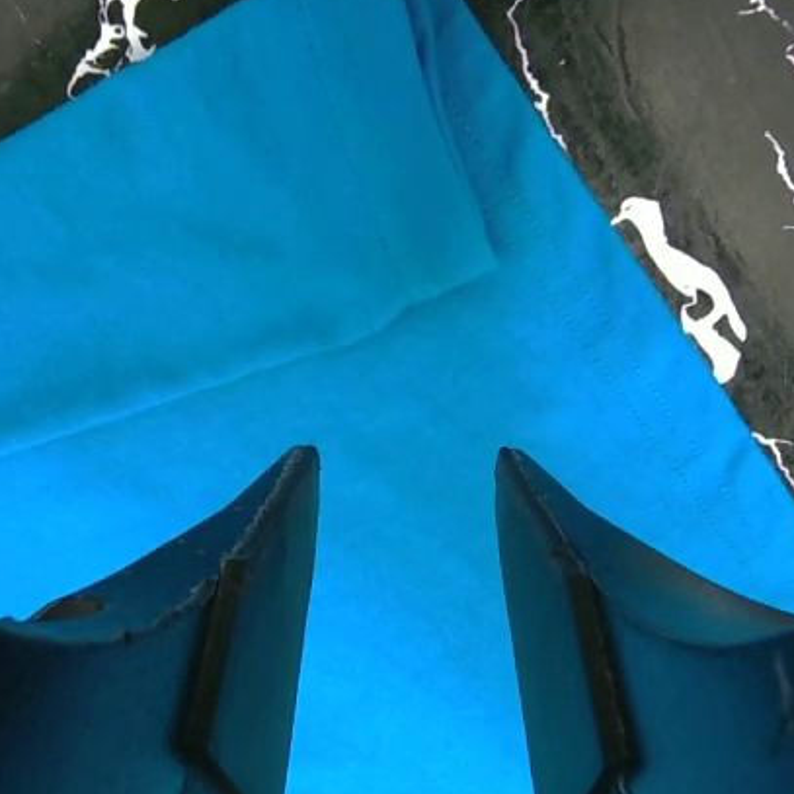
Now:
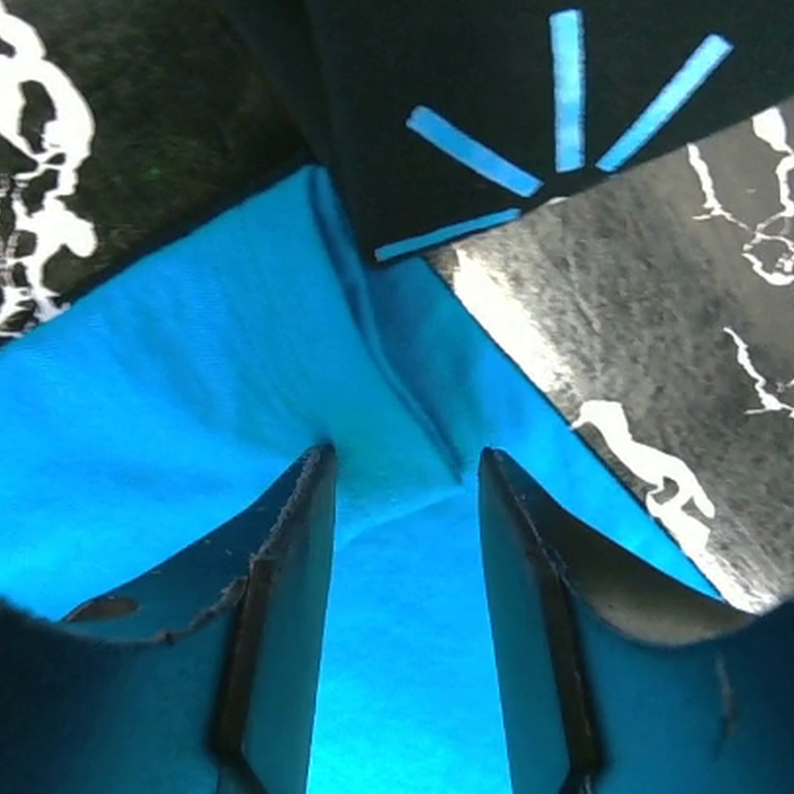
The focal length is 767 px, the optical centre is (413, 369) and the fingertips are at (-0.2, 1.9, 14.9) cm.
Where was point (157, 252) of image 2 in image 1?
[242, 0]
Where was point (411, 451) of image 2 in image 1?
[458, 228]
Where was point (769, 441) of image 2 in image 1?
out of view
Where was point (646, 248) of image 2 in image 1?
[692, 37]
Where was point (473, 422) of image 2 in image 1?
[519, 207]
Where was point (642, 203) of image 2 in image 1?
out of view
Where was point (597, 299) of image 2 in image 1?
[644, 87]
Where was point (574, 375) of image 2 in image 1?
[617, 167]
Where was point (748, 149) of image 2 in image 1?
out of view
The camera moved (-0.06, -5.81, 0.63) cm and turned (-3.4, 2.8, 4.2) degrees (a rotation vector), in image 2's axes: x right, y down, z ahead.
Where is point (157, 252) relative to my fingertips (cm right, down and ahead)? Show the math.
Match in image 1: (242, 0)
Lens distortion: small
Without the rotation = (242, 0) rotated by (3.4, -2.8, -4.2) degrees = (167, -47)
Shift in y = -47 - 252 = -299 px
Pixels from centre = -47 - 369 = -416 px
Depth = (focal length * move down - pixels from centre * move ahead) / shift = (767 * (-5.81) - (-416) * 0.63) / (-299) = (-4456.27 - (-262.08)) / (-299) = -4194.19 / (-299) = 14.0 cm
Right of the camera = (x - centre x) * depth / focal length = (157 - 413) * 14.0 / 767 = -4.7 cm
Down from the camera = (y - centre y) * depth / focal length = (252 - 369) * 14.0 / 767 = -2.1 cm
From the fingertips = (right, down, depth) - fingertips = (-4.7, -2.1, 14.0) - (-0.2, 1.9, 14.9) = (-4.5, -4.0, -0.9) cm
Between the fingers? no
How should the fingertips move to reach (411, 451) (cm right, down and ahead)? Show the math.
Match in image 1: (458, 228)
Lens distortion: small
Without the rotation = (458, 228) rotated by (3.4, -2.8, -4.2) degrees = (409, 179)
Shift in y = 179 - 451 = -272 px
Pixels from centre = 179 - 369 = -190 px
Depth = (focal length * move down - pixels from centre * move ahead) / shift = (767 * (-5.81) - (-190) * 0.63) / (-272) = (-4456.27 - (-119.7)) / (-272) = -4336.57 / (-272) = 15.9 cm
Right of the camera = (x - centre x) * depth / focal length = (411 - 413) * 15.9 / 767 = 0.0 cm
Down from the camera = (y - centre y) * depth / focal length = (451 - 369) * 15.9 / 767 = 1.7 cm
From the fingertips = (right, down, depth) - fingertips = (0.0, 1.7, 15.9) - (-0.2, 1.9, 14.9) = (0.2, -0.2, 1.0) cm
Between the fingers? maybe
